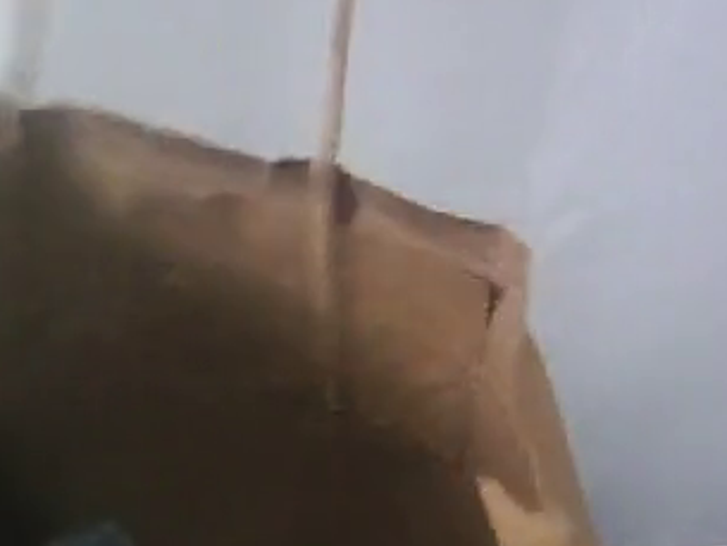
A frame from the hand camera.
1. checking depth order, point (639,456) or point (597,8) nearer the camera?
Point (597,8).
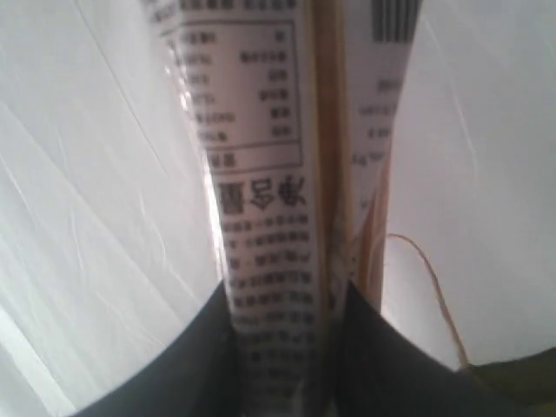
2. checking depth order, point (404,104) or point (270,236) nearer the camera?
Point (270,236).
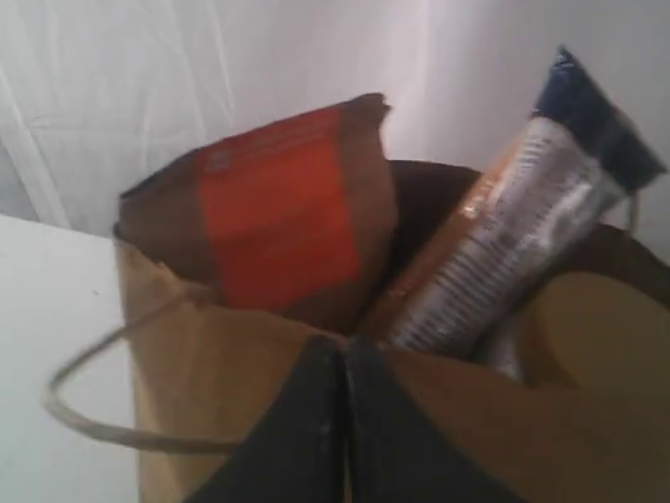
3. checking depth order, the brown pouch @ (276,214) or the loop handle @ (95,384) nearer the camera?
The brown pouch.
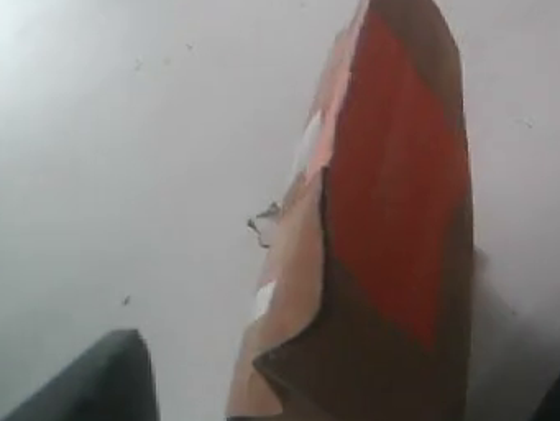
4. checking depth order, point (94,383) or point (227,13) nearer the camera?
Point (94,383).
